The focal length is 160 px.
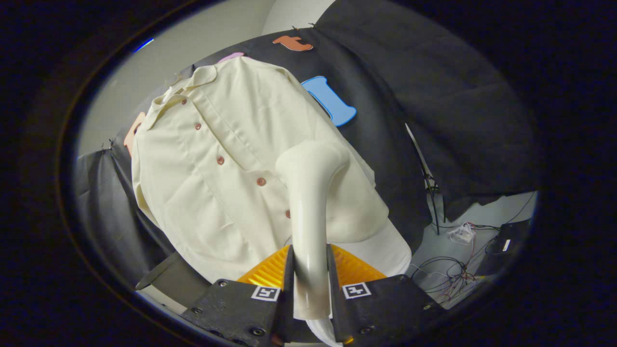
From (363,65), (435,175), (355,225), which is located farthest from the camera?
(435,175)

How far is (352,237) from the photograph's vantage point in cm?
23.9

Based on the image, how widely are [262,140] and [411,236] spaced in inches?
44.88

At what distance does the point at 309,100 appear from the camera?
26.5 centimetres

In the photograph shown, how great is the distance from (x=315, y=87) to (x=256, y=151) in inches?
21.68

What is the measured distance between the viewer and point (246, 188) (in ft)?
0.731

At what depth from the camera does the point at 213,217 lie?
213mm

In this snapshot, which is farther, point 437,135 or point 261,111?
point 437,135

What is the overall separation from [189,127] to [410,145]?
2.990 ft

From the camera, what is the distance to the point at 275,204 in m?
0.232

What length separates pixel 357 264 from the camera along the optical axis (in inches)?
3.92

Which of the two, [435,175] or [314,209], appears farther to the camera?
[435,175]

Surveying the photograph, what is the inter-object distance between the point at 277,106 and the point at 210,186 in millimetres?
196

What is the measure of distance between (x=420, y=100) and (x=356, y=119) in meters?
0.395

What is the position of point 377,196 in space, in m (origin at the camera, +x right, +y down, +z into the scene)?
(0.110, 0.032, 0.251)

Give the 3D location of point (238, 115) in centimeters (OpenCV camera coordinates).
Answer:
(-13.2, -13.1, 23.9)

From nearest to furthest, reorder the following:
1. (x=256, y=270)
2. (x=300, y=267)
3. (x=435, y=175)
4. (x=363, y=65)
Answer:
1. (x=256, y=270)
2. (x=300, y=267)
3. (x=363, y=65)
4. (x=435, y=175)

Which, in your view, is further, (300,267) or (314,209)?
(314,209)

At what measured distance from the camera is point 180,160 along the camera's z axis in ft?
0.700

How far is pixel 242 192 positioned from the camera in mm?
221

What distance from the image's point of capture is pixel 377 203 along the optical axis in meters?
0.245

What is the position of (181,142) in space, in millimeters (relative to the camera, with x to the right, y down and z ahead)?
(-248, -81, 215)

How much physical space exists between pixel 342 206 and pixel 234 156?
0.195m
